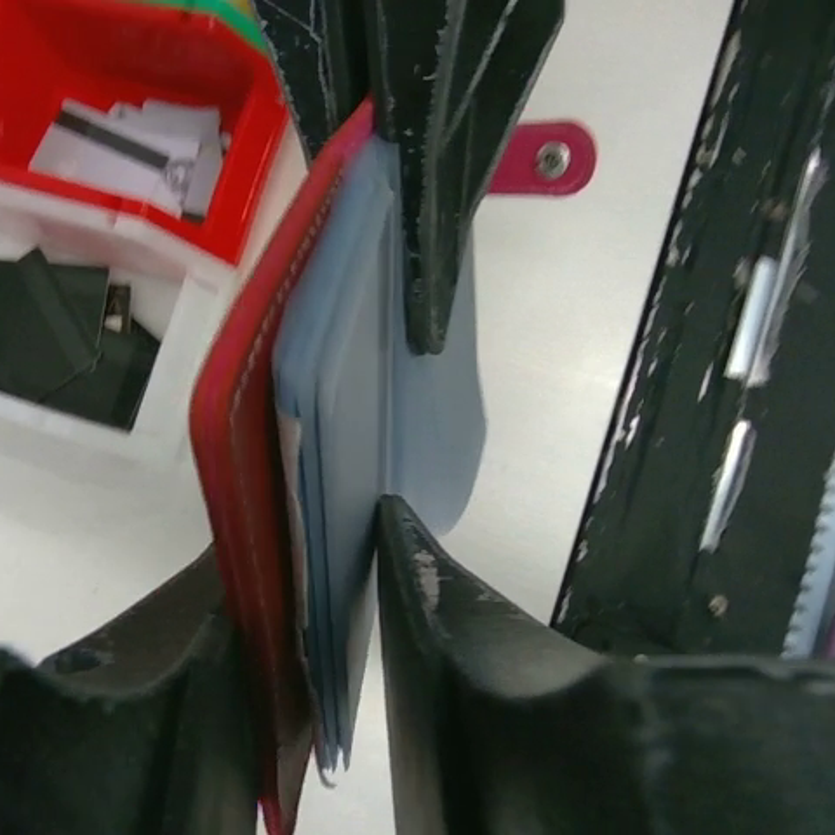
What is the depth value of the red cover @ <233, 407>, in cm?
Answer: ~8.3 centimeters
Tell me the sideways offset of the red cover @ <233, 407> relative to the end effector. Use cm.
Answer: left: 0.9 centimeters
